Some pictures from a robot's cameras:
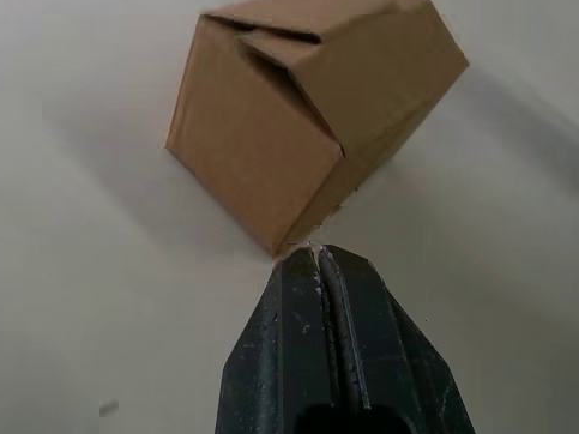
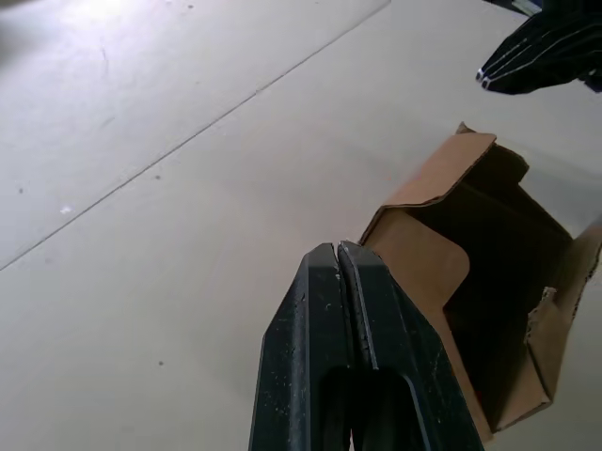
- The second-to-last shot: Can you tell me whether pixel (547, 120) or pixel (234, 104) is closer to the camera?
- Pixel (234, 104) is nearer the lens.
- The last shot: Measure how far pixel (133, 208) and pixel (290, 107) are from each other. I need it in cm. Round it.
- It's about 15 cm.
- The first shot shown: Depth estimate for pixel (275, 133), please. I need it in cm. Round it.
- Roughly 16 cm from the viewpoint.
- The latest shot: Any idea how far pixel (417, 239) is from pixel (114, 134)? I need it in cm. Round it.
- About 24 cm, straight-line.
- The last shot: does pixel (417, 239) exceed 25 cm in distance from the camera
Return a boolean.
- false
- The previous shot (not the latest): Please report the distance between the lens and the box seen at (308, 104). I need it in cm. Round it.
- It's roughly 15 cm from the lens.
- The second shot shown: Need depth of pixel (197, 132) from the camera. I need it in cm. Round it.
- 28 cm from the camera.
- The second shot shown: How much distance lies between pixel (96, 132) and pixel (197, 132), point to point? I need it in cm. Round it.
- I'd say 7 cm.
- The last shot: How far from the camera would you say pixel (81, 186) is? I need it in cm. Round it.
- Around 23 cm.
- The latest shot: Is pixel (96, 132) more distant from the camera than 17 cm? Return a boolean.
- true
